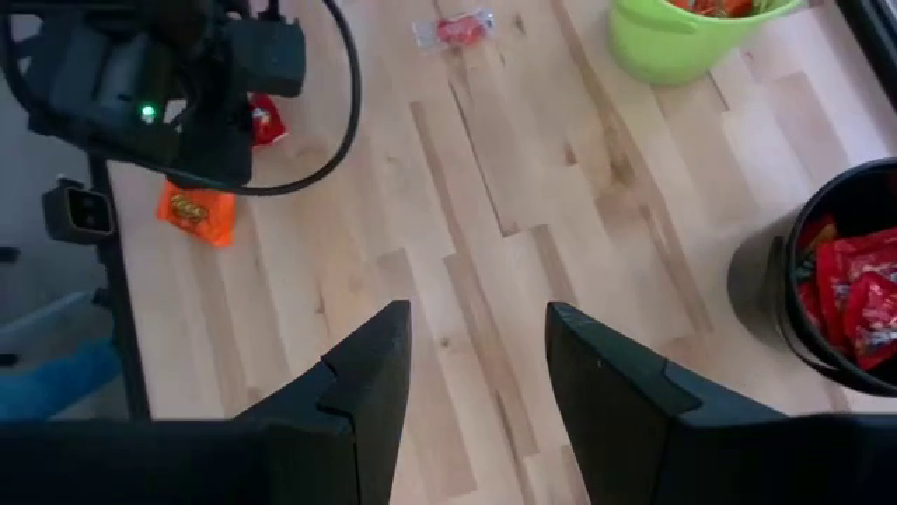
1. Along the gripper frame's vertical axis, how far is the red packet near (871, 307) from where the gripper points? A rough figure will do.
down: 89 millimeters
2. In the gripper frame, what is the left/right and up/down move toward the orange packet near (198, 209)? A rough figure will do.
left: 245 millimeters, down: 58 millimeters
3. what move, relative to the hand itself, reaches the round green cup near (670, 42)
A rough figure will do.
right: 159 millimeters, up: 83 millimeters, forward: 282 millimeters
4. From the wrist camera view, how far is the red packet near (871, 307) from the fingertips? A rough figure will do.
342 millimeters
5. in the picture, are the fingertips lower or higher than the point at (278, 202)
lower
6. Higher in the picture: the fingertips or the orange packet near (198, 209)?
the orange packet near (198, 209)
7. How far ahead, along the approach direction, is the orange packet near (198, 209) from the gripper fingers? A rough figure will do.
318 millimeters
